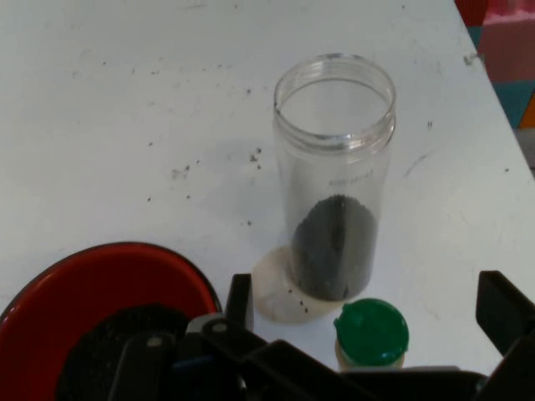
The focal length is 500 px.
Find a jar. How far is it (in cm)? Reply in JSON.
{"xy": [334, 191], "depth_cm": 27.1}
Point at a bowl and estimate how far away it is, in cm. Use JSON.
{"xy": [79, 272], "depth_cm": 35.6}
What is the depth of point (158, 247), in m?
0.356
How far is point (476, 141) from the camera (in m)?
0.457
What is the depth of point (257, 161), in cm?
47.1
